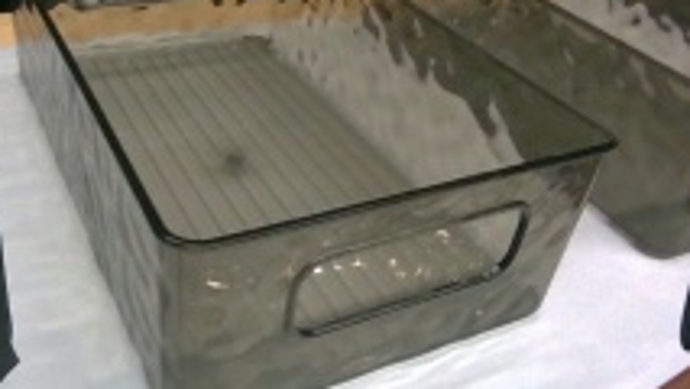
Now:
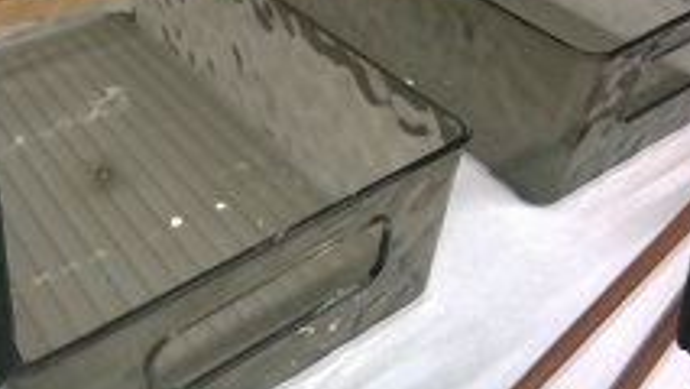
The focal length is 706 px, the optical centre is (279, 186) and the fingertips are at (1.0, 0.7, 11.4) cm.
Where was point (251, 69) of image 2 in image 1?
[384, 90]
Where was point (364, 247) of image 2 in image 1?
[498, 235]
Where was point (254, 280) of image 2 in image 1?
[405, 224]
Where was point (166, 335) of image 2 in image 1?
[314, 259]
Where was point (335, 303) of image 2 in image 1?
[465, 284]
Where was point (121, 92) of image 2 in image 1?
[255, 98]
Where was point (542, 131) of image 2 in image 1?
[669, 184]
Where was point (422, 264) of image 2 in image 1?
[540, 282]
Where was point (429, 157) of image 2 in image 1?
[574, 154]
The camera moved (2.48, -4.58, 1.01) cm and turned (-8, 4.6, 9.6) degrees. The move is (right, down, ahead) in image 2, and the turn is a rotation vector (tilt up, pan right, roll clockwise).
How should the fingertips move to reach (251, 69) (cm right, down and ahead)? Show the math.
Same point in image 1: (384, 90)
Lens distortion: small
With the camera's turn undone = (384, 90) rotated by (8, -4.6, -9.6) degrees = (303, -23)
Parallax in y = -23 - 69 = -92 px
Pixels from centre = -23 - 186 = -209 px
Depth = (focal length * move down - pixels from centre * move ahead) / parallax = (706 * (-4.58) - (-209) * 1.01) / (-92) = (-3233.48 - (-211.09)) / (-92) = -3022.39 / (-92) = 32.9 cm
Right of the camera = (x - centre x) * depth / focal length = (251 - 279) * 32.9 / 706 = -1.3 cm
Down from the camera = (y - centre y) * depth / focal length = (69 - 186) * 32.9 / 706 = -5.5 cm
From the fingertips = (right, down, depth) - fingertips = (-1.3, -5.5, 32.9) - (1.0, 0.7, 11.4) = (-2.3, -6.2, 21.5) cm
Between the fingers? no
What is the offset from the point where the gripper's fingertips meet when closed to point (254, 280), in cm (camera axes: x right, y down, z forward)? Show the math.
Same point in image 1: (405, 224)
Lens distortion: small
With the camera's turn undone = (405, 224) rotated by (8, -4.6, -9.6) degrees = (344, 109)
Parallax in y = 109 - 280 = -171 px
Pixels from centre = 109 - 186 = -77 px
Depth = (focal length * move down - pixels from centre * move ahead) / parallax = (706 * (-4.58) - (-77) * 1.01) / (-171) = (-3233.48 - (-77.77)) / (-171) = -3155.71 / (-171) = 18.5 cm
Right of the camera = (x - centre x) * depth / focal length = (254 - 279) * 18.5 / 706 = -0.7 cm
Down from the camera = (y - centre y) * depth / focal length = (280 - 186) * 18.5 / 706 = 2.5 cm
From the fingertips = (right, down, depth) - fingertips = (-0.7, 2.5, 18.5) - (1.0, 0.7, 11.4) = (-1.7, 1.8, 7.1) cm
Between the fingers? no
